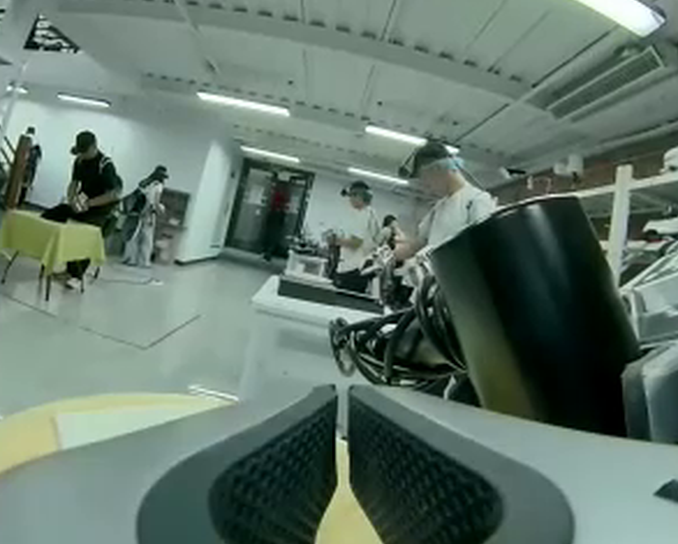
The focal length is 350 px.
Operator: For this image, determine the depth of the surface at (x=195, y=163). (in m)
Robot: The surface at (x=195, y=163) sits about 5.04 m away.
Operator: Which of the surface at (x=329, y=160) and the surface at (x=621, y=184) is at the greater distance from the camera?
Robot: The surface at (x=329, y=160) sits farther back.
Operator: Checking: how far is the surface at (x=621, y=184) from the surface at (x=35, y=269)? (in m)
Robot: Approximately 5.65 m.
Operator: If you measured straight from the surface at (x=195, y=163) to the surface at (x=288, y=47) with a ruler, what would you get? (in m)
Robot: Just about 2.58 m.
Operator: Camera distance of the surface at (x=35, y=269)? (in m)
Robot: It's roughly 3.22 m from the lens.
